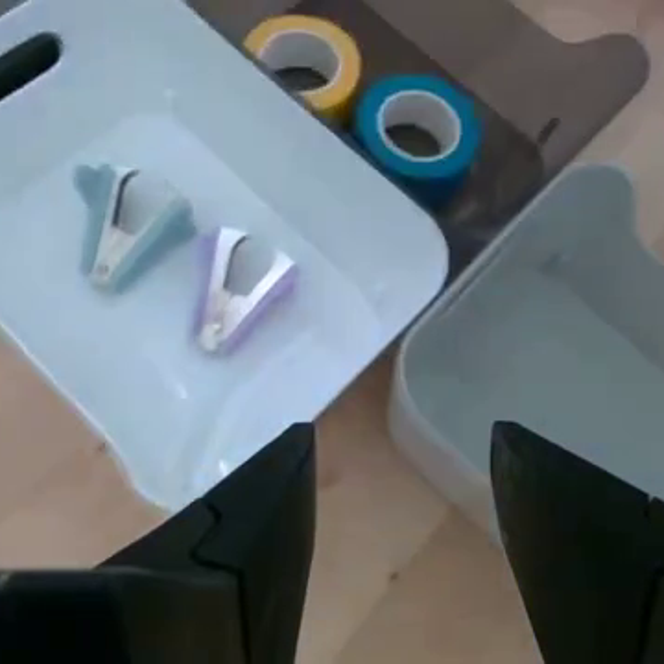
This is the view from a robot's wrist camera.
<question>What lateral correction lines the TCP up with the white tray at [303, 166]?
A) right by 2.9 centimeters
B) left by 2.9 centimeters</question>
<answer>B</answer>
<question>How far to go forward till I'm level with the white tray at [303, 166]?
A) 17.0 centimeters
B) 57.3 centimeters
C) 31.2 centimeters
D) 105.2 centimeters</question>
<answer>A</answer>
